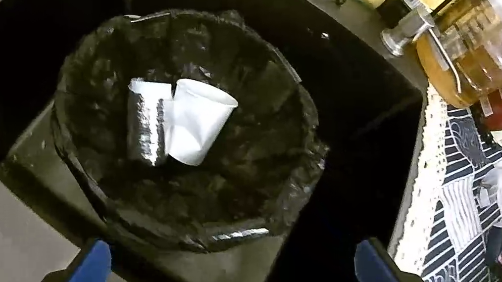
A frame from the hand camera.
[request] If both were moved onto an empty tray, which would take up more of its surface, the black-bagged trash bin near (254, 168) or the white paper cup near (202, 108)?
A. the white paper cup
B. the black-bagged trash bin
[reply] B. the black-bagged trash bin
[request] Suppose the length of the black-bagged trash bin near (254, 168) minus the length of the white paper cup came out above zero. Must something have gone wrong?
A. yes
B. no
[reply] B. no
